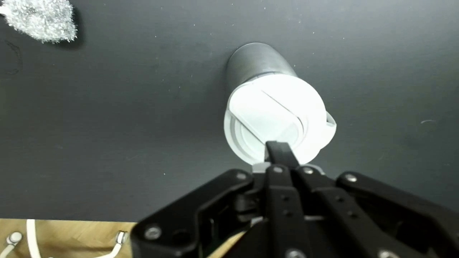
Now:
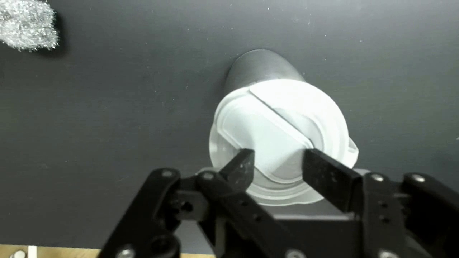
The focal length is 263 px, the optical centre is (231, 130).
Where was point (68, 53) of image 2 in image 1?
[84, 45]
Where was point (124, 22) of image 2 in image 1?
[136, 18]
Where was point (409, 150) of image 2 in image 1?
[382, 132]
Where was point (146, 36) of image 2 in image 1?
[155, 30]
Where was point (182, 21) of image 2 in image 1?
[189, 18]
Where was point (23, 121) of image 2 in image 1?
[41, 106]
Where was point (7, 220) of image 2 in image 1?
[24, 196]
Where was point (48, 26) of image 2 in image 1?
[69, 21]
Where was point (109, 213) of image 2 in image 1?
[119, 189]
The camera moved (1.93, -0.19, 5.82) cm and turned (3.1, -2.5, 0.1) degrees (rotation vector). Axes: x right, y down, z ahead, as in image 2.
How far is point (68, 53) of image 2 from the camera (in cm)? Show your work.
In image 1: (84, 45)
Lens distortion: small
With the camera's turn undone = (84, 45) rotated by (-3.1, 2.5, -0.1) degrees = (101, 62)
Disparity in x = 101 - 68 = 33 px
Pixels from centre = 101 - 231 = -130 px
Depth = (focal length * move right - pixels from centre * move ahead) / disparity = (263 * 1.93 - (-130) * 5.82) / 33 = (507.59 - (-756.6)) / 33 = 1264.19 / 33 = 38.3 cm
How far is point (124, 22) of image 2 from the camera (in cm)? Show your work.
In image 1: (136, 18)
Lens distortion: small
With the camera's turn undone = (136, 18) rotated by (-3.1, 2.5, -0.1) degrees = (150, 36)
Disparity in x = 150 - 124 = 26 px
Pixels from centre = 150 - 231 = -81 px
Depth = (focal length * move right - pixels from centre * move ahead) / disparity = (263 * 1.93 - (-81) * 5.82) / 26 = (507.59 - (-471.42)) / 26 = 979.01 / 26 = 37.7 cm
